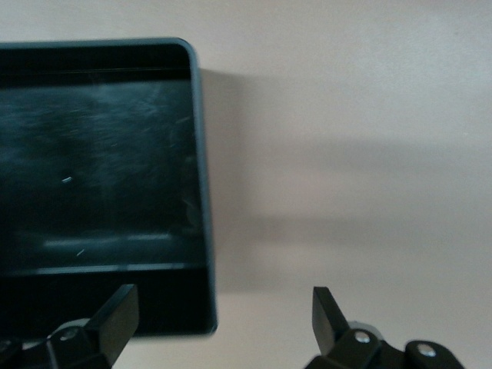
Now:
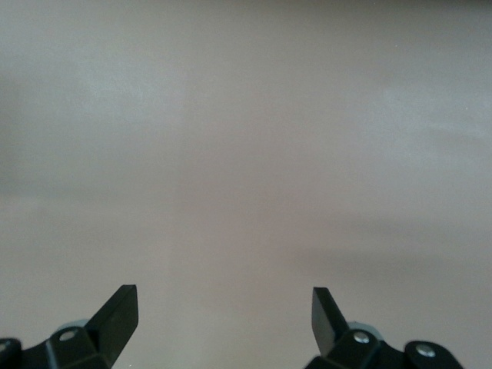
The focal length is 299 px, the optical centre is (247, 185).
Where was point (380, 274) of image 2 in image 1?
[402, 320]
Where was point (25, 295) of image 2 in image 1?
out of view
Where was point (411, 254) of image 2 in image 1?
[450, 291]
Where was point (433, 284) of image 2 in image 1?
[478, 328]
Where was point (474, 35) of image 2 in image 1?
out of view
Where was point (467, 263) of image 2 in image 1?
out of view
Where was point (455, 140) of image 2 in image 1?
out of view
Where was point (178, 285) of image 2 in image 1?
hidden
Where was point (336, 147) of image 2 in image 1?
[339, 132]
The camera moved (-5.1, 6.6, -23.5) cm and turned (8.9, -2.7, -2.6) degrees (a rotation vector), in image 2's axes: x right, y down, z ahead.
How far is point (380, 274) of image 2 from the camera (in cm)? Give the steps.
In image 1: (402, 320)
Lens distortion: small
Corrected for the turn = (402, 320) rotated by (-8.9, 2.7, 2.6) degrees = (428, 394)
Disparity in y = 394 - 274 = 120 px
Pixels from centre = 394 - 185 = 209 px
Depth = (focal length * move down - pixels from centre * move ahead) / disparity = (299 * 6.6 - 209 * (-23.5)) / 120 = (1973.4 - (-4911.5)) / 120 = 6884.9 / 120 = 57.4 cm
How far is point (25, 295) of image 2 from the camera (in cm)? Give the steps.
In image 1: out of view, so can't triangulate
Estimated depth ≈ 59.9 cm
